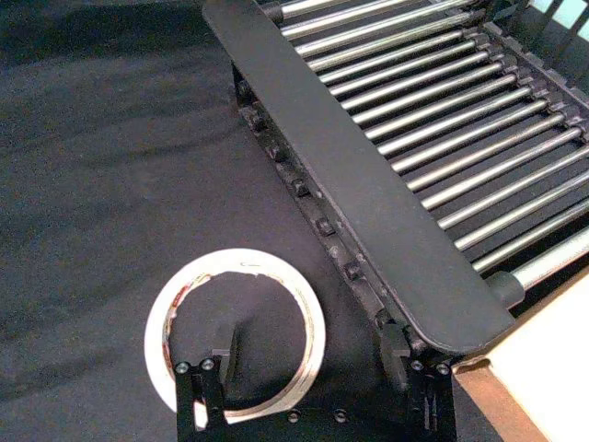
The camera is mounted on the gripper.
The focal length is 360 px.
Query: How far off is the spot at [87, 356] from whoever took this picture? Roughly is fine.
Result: About 19 cm.
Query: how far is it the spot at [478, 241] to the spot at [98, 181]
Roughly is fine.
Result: About 25 cm.
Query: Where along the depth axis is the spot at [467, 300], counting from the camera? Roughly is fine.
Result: About 12 cm.
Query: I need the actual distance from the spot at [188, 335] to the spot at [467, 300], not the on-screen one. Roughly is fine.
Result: About 14 cm.
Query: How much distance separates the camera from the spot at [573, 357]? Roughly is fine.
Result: About 19 cm.
